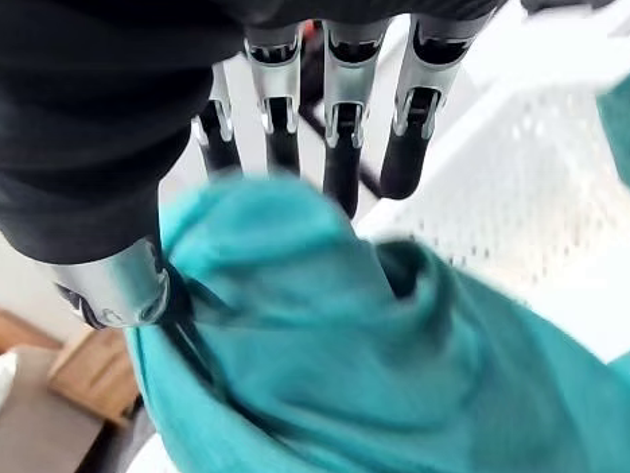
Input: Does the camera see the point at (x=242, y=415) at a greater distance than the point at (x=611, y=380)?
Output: no
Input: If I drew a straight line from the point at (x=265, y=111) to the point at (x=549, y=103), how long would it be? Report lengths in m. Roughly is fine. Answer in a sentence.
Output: Taking depth into account, the point at (x=265, y=111) and the point at (x=549, y=103) are 0.21 metres apart.
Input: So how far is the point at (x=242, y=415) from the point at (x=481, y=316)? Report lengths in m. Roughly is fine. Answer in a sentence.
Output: The distance from the point at (x=242, y=415) to the point at (x=481, y=316) is 0.09 metres.
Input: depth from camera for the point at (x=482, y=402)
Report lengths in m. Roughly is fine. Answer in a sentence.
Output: From the lens, the point at (x=482, y=402) is about 0.13 metres away.
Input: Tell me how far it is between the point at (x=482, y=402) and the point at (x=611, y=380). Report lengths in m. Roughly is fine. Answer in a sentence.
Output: A string stretched from the point at (x=482, y=402) to the point at (x=611, y=380) would measure 0.06 metres.
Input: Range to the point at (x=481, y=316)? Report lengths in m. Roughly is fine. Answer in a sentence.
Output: From the look of it, the point at (x=481, y=316) is 0.14 metres from the camera.
